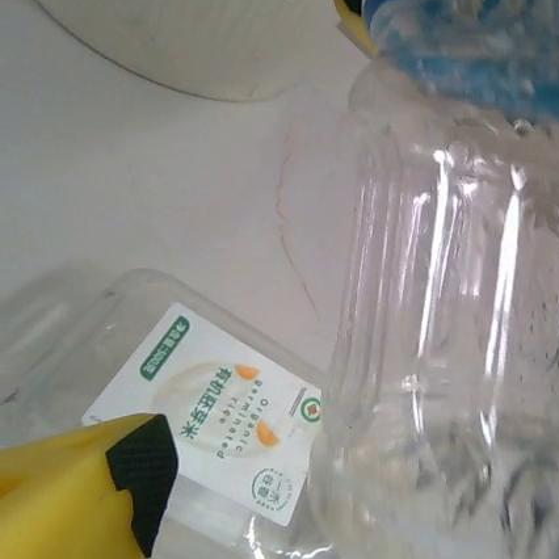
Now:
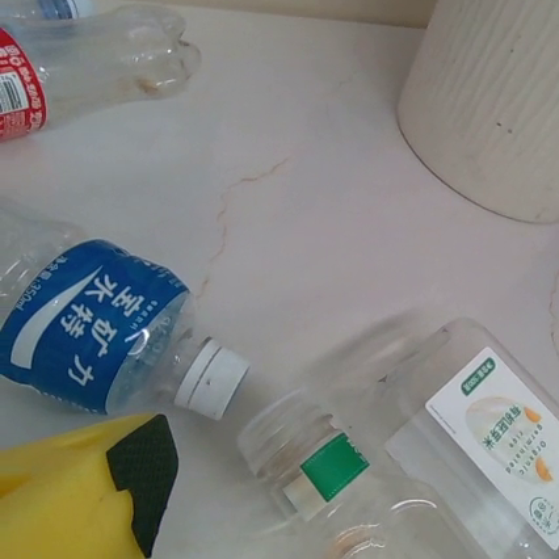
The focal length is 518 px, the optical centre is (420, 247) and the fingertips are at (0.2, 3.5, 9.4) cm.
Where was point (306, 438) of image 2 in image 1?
out of view
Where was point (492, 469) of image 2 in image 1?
[198, 462]
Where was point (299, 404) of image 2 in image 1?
out of view
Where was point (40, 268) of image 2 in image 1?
out of view
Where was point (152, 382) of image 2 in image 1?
out of view
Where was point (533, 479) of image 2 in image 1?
[254, 451]
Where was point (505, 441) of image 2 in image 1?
[214, 418]
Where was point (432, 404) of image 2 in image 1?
[93, 414]
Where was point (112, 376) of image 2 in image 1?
out of view
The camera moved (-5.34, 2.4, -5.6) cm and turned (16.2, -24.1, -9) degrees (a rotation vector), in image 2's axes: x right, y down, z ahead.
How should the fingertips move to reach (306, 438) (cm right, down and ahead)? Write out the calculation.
Match in image 1: out of view, so can't triangulate
Depth ≈ 21.9 cm
Right of the camera = (x − centre x) × depth ÷ focal length = (306 − 420) × 21.9 ÷ 518 = -4.8 cm
Down from the camera = (y − centre y) × depth ÷ focal length = (438 − 247) × 21.9 ÷ 518 = 8.1 cm
Offset = (right, down, depth) − fingertips = (-4.8, 8.1, 21.9) − (0.2, 3.5, 9.4) = (-5.0, 4.6, 12.5) cm
Between the fingers? no
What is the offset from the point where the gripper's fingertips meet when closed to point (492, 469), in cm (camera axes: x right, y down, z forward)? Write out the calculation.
Match in image 1: (198, 462)
Lens distortion: small
Corrected for the turn = (198, 462) rotated by (-16.2, 24.1, 9) degrees = (370, 602)
Parallax in y = 602 − 469 = 133 px
Pixels from centre = 602 − 247 = 355 px
Depth = (focal length × move down − pixels from centre × move ahead) ÷ parallax = (518 × 2.4 − 355 × (-5.6)) ÷ 133 = (1243.2 − (-1988)) ÷ 133 = 3231.2 ÷ 133 = 24.3 cm
Right of the camera = (x − centre x) × depth ÷ focal length = (492 − 420) × 24.3 ÷ 518 = 3.4 cm
Down from the camera = (y − centre y) × depth ÷ focal length = (469 − 247) × 24.3 ÷ 518 = 10.4 cm
Offset = (right, down, depth) − fingertips = (3.4, 10.4, 24.3) − (0.2, 3.5, 9.4) = (3.2, 6.9, 14.9) cm
Between the fingers? no
